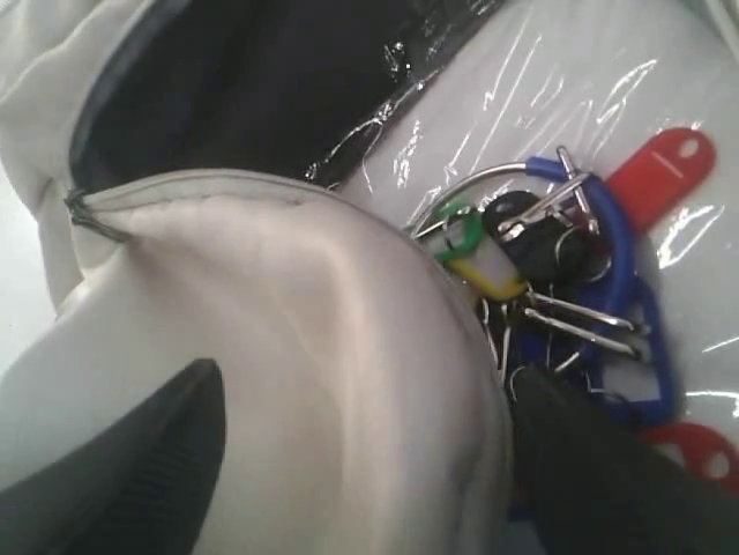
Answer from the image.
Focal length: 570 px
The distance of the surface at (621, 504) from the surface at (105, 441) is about 7 cm.
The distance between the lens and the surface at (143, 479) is 8 cm.
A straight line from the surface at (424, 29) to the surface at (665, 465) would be 21 cm long.
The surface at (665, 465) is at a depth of 8 cm.
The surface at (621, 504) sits 7 cm from the camera.
